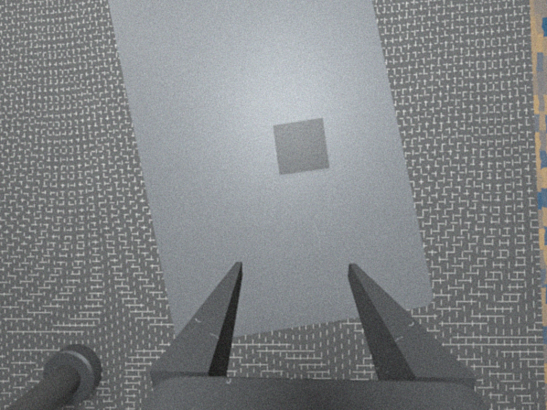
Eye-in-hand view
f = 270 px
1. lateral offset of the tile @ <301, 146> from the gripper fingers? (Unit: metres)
Maybe 0.025 m right.
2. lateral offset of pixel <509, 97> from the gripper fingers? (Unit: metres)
Maybe 0.329 m right.
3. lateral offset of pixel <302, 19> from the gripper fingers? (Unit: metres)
Maybe 0.025 m right.
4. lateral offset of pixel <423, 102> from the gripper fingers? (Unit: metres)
Maybe 0.207 m right.
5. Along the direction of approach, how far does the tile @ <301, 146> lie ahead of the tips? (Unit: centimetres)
The tile @ <301, 146> is 28.1 cm ahead.
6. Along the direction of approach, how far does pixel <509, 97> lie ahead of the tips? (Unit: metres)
0.289 m or so.
